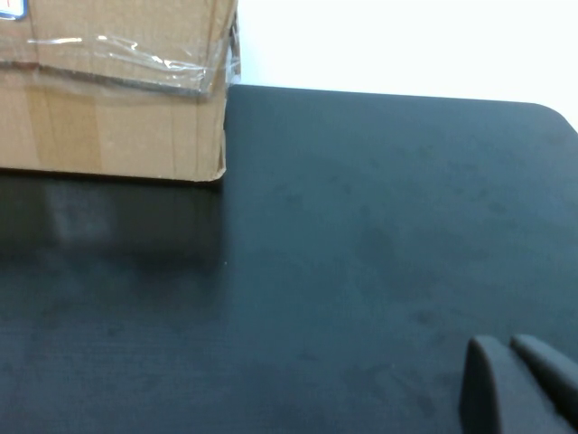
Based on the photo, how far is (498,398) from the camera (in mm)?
90

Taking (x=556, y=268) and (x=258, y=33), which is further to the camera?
(x=258, y=33)

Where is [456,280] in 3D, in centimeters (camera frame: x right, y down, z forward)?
(12.2, 3.7, 39.7)

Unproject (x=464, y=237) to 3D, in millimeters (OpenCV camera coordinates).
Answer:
(141, 7, 437)

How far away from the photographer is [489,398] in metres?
0.096

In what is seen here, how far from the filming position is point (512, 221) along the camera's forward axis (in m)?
0.461

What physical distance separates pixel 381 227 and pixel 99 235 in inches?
8.35

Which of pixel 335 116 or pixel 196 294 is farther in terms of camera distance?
pixel 335 116

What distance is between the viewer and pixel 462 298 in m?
0.384

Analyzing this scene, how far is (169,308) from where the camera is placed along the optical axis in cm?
34.6

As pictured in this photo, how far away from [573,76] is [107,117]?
0.526m

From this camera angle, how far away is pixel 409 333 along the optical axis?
35.3 centimetres

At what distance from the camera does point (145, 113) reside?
406 mm

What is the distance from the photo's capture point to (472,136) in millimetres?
563

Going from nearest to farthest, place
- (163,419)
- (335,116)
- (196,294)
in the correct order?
(163,419), (196,294), (335,116)

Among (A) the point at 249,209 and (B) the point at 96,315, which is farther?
(A) the point at 249,209

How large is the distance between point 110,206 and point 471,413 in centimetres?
35.1

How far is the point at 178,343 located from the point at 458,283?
20.2cm

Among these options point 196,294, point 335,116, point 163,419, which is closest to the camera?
point 163,419

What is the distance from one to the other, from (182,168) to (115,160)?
5.3cm

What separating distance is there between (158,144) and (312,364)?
0.695 feet

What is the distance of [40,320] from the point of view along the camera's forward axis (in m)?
0.328

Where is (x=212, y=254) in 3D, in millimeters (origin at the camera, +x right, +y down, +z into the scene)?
(-53, 18, 388)
